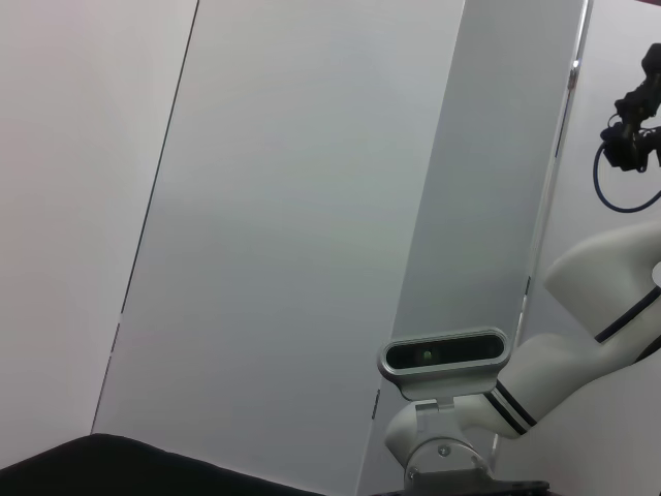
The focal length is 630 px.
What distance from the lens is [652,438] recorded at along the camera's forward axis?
120.9 centimetres

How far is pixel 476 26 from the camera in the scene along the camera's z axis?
138.9cm

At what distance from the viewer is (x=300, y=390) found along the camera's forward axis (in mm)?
897

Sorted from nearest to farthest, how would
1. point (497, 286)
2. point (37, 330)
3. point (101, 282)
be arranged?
point (37, 330)
point (101, 282)
point (497, 286)

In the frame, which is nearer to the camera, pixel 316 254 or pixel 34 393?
pixel 34 393

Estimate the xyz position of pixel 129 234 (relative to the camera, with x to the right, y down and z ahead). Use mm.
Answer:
(-279, -25, 909)

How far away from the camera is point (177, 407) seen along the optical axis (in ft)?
2.973

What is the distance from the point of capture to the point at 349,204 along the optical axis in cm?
92.2

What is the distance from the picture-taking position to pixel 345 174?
36.42 inches

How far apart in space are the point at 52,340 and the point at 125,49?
37.6cm

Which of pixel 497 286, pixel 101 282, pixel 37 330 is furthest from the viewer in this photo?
pixel 497 286

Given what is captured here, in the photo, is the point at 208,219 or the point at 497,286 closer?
the point at 208,219

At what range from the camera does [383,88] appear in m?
0.931

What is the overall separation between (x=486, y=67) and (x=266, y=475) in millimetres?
967

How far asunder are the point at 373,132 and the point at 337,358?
33.4cm

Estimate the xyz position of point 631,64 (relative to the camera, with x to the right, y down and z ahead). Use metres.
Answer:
(0.651, -0.395, 1.344)

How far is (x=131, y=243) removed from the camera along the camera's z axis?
919 millimetres

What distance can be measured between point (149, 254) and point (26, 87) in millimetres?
331

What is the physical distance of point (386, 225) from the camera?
919mm

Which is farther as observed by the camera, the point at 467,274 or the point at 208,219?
the point at 467,274

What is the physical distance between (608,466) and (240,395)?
0.776 metres

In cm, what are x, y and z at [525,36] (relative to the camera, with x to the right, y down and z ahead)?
(43.7, -46.6, 137.9)

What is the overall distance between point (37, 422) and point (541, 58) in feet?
3.906
